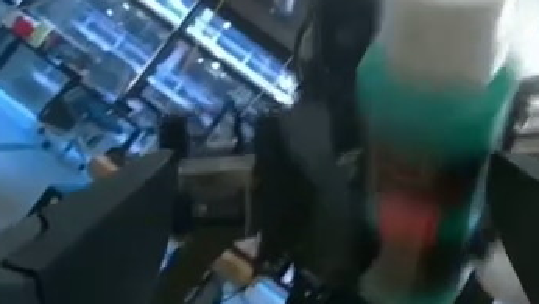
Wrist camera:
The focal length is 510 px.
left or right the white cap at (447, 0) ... right
